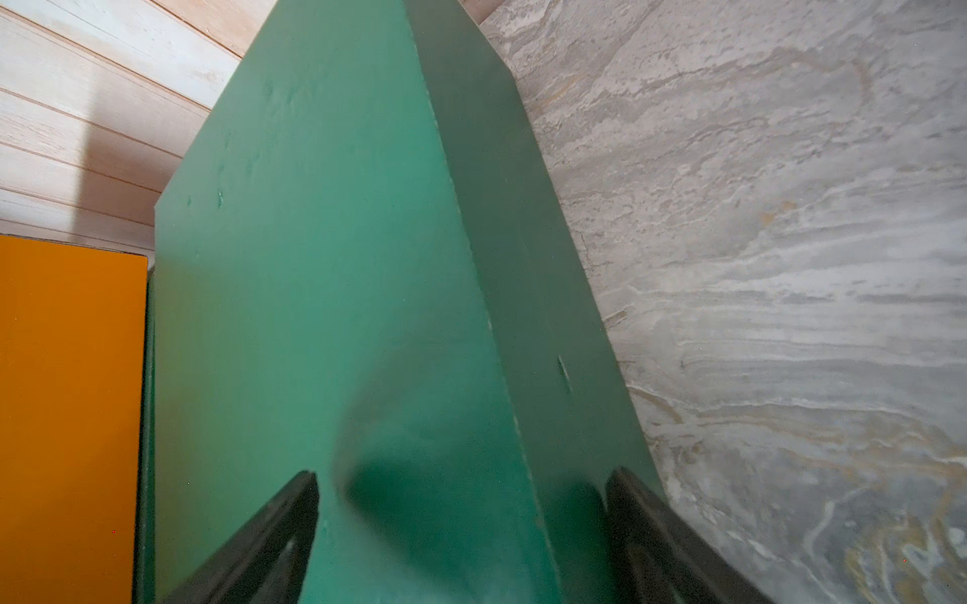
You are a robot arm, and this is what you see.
the orange box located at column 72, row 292 left-right relation to gripper:
left
